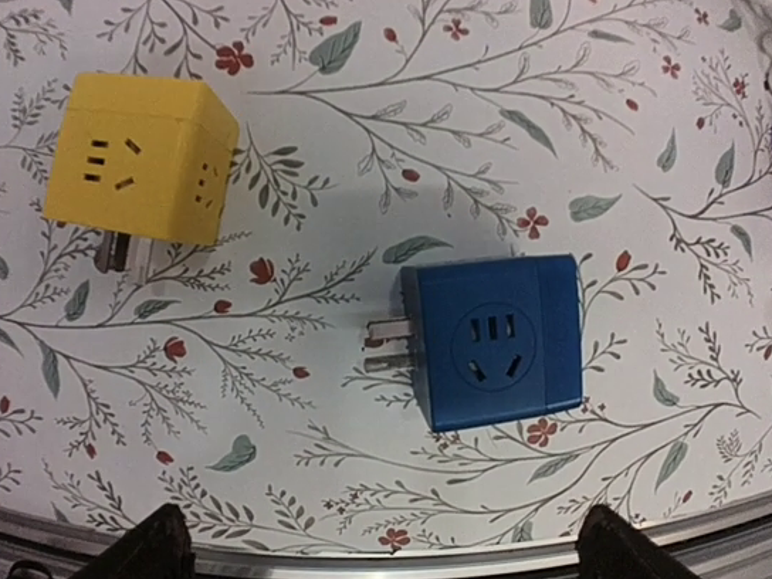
If I put my fingers on the left side of the yellow cube plug at (144,161), from the camera's view, are they between the yellow cube plug at (144,161) and the blue cube plug at (491,341)?
(A) no
(B) yes
(A)
To push the blue cube plug at (491,341) away from the yellow cube plug at (144,161), which side of the blue cube plug at (491,341) does my hand go on, left or right, from the camera's view?
(A) right
(B) left
(B)
If fog creeps into the image from the top edge, which of the blue cube plug at (491,341) or the yellow cube plug at (144,161) is swallowed first?
(A) the blue cube plug
(B) the yellow cube plug
(B)
With pixel rows counted downward from the top edge, which has the smaller row number, the blue cube plug at (491,341) or the yellow cube plug at (144,161)?
(A) the blue cube plug
(B) the yellow cube plug
(B)
